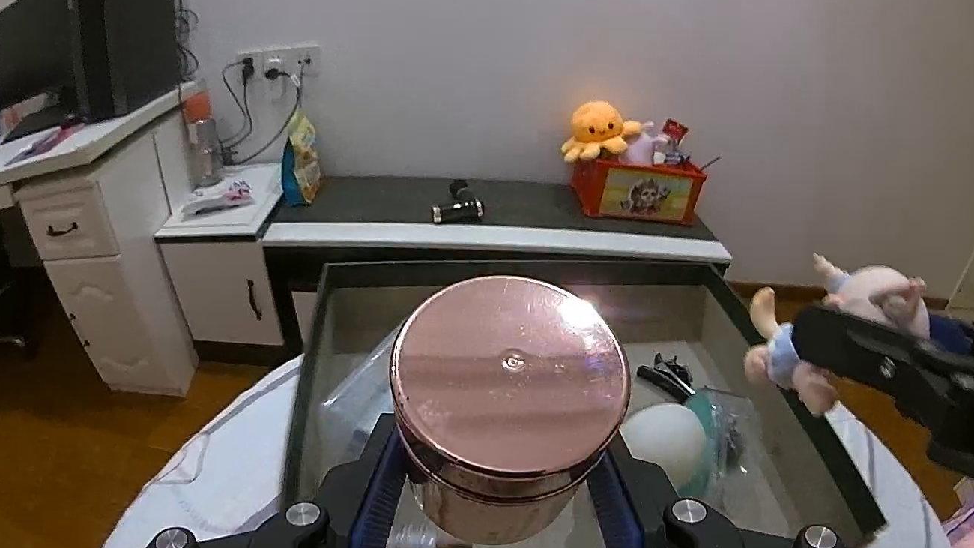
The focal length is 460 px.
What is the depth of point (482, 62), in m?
1.11
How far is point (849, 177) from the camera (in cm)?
137.5
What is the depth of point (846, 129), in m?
1.25
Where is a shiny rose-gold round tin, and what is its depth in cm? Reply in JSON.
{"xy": [507, 375], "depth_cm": 8.3}
